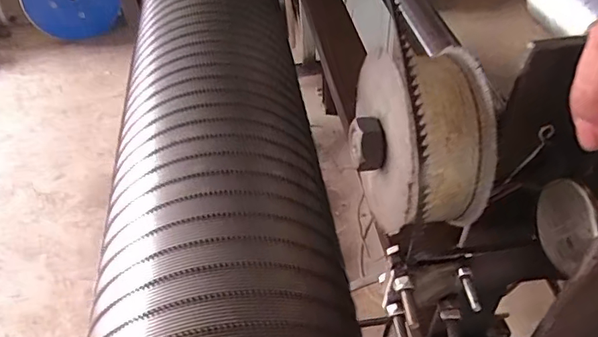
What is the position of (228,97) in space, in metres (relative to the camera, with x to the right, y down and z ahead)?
(-0.076, -0.076, 0.535)

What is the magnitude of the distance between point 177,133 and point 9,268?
4.157ft

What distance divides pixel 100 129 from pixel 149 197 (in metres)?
1.500

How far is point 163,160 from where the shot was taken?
1.544ft

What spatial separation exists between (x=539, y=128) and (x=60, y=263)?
1.519 meters

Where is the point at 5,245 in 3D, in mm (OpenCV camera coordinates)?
(-905, 236, 1527)

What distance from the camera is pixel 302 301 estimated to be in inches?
14.86

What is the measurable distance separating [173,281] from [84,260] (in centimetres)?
125.0

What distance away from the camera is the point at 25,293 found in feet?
4.623

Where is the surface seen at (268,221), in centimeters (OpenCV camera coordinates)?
(-2.6, 4.5, 42.1)

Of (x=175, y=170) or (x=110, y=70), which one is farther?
(x=110, y=70)

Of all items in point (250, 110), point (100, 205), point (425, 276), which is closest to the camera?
point (425, 276)

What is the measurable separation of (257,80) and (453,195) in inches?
15.55

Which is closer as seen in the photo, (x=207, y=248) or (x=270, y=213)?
(x=207, y=248)

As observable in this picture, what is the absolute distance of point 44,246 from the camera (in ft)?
4.978

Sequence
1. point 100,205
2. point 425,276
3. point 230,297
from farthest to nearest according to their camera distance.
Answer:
point 100,205
point 230,297
point 425,276

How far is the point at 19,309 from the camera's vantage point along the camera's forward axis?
4.535 ft

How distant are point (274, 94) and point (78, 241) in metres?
1.191

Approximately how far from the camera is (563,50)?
0.673 ft

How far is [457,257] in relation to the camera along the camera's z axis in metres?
0.238

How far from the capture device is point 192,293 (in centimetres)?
36.1

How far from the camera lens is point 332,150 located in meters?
1.756

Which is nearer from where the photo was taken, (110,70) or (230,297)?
(230,297)
